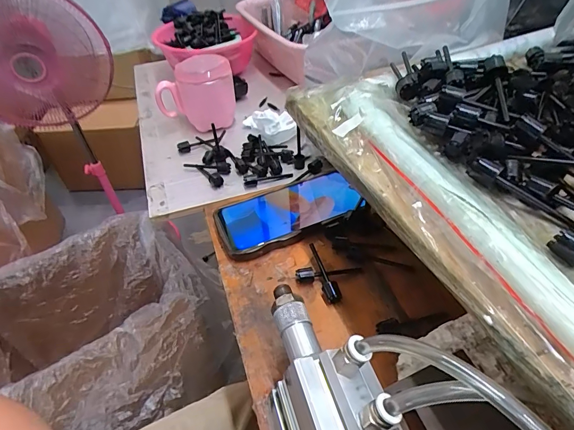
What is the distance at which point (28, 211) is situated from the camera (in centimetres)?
107.9

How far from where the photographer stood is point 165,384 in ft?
1.941

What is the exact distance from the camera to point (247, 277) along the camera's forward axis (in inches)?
14.49

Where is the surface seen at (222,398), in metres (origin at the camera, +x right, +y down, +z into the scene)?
(-0.081, 0.233, 0.470)

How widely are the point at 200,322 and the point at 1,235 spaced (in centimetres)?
59.3

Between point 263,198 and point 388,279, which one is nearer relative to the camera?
point 388,279

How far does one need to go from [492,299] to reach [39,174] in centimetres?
151.5

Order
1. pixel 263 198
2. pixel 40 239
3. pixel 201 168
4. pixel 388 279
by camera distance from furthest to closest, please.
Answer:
pixel 40 239
pixel 201 168
pixel 263 198
pixel 388 279

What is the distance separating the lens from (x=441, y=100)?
0.876 feet

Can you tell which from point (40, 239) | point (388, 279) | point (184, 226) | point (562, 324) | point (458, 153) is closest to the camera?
point (562, 324)

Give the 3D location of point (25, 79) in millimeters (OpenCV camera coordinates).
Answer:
(-593, -308, 845)

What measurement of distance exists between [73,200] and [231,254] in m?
1.509

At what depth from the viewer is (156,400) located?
0.588 metres

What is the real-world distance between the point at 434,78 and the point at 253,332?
0.850 feet

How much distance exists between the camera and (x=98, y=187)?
161.9cm

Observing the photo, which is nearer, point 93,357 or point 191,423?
point 191,423

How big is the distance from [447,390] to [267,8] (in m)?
0.785

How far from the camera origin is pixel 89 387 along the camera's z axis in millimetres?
591

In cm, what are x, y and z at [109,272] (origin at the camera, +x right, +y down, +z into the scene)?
(-40.6, 13.2, 84.9)

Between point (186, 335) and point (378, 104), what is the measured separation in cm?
49.4

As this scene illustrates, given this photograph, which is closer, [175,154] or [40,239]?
[175,154]

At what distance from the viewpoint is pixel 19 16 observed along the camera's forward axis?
33.52 inches

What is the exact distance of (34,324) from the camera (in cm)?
78.1
